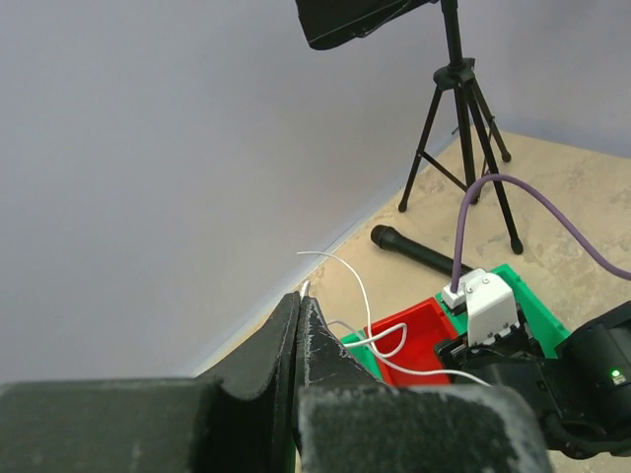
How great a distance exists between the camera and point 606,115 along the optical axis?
724 mm

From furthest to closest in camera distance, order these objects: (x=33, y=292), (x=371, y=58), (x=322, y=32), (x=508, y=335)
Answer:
(x=371, y=58)
(x=33, y=292)
(x=322, y=32)
(x=508, y=335)

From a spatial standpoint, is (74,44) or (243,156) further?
(243,156)

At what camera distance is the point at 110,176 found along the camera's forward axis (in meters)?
0.565

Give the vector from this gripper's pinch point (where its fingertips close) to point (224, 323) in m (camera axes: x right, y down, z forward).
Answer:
(-0.192, 0.148, 0.639)

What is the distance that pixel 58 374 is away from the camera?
0.633 m

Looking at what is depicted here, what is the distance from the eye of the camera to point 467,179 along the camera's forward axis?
737 millimetres

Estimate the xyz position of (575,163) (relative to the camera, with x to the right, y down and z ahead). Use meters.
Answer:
(0.507, -0.153, 0.760)

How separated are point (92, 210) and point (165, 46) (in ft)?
0.855

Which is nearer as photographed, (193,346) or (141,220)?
(141,220)

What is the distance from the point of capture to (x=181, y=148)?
609mm

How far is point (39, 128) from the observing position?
49.4cm

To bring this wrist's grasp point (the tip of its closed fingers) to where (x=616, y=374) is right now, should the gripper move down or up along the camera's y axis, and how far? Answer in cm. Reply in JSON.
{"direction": "down", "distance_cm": 7.0}

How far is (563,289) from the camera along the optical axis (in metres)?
0.601

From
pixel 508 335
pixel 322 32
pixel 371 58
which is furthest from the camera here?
pixel 371 58

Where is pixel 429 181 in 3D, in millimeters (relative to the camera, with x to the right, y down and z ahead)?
(246, -132, 878)

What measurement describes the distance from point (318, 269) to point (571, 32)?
0.645 meters

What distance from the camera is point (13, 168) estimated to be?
49.5 centimetres

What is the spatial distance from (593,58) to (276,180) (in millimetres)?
612

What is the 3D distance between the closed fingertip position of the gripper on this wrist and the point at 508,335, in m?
0.323

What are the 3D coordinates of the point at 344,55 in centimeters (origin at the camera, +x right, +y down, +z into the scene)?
(4.2, -34.0, 70.7)

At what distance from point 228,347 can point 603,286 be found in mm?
670

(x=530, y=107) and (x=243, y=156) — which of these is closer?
(x=243, y=156)

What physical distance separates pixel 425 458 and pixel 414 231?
790mm

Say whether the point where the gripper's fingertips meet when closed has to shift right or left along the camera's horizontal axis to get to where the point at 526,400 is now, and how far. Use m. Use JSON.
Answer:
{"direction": "right", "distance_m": 0.159}

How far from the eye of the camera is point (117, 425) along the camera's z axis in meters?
0.031

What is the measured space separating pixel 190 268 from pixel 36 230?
0.239m
